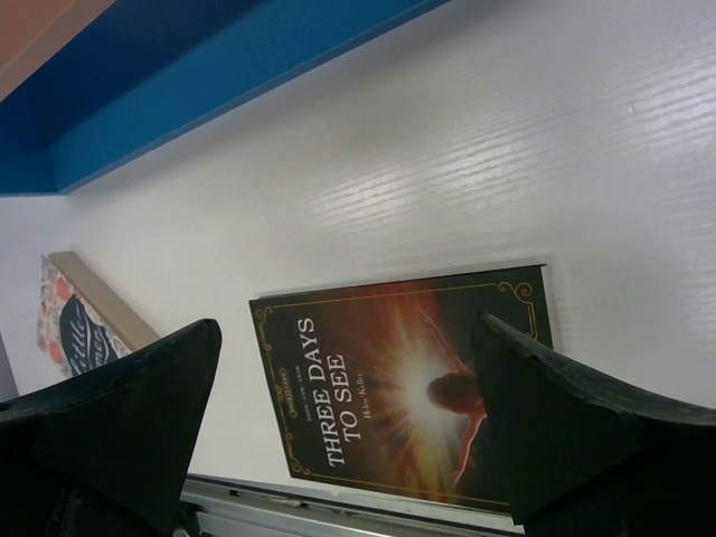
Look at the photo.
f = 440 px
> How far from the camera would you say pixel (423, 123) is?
approximately 24.9 centimetres
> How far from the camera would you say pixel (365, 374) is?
approximately 29.1 centimetres
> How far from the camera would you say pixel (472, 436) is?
approximately 26.1 centimetres
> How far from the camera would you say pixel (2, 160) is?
approximately 39.1 centimetres
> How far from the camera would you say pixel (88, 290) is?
approximately 42.1 centimetres
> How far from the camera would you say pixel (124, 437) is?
approximately 9.1 centimetres
